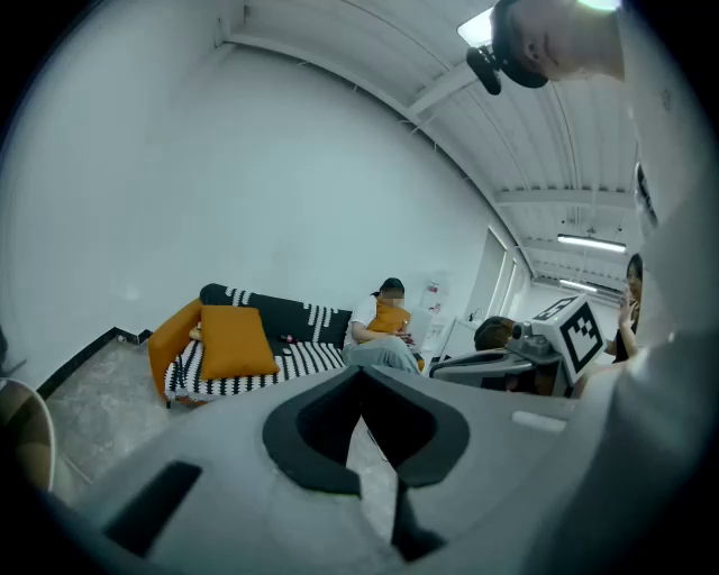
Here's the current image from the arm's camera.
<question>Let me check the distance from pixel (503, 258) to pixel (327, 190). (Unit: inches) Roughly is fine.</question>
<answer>154 inches</answer>
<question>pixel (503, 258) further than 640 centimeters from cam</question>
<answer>no</answer>
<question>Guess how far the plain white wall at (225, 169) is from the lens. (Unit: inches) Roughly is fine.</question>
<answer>36 inches</answer>
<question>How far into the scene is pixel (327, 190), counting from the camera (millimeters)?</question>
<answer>1291 millimeters</answer>
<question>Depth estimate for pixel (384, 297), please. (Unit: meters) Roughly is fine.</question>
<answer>1.41 meters</answer>
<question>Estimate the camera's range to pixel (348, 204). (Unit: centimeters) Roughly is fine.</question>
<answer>139 centimeters</answer>
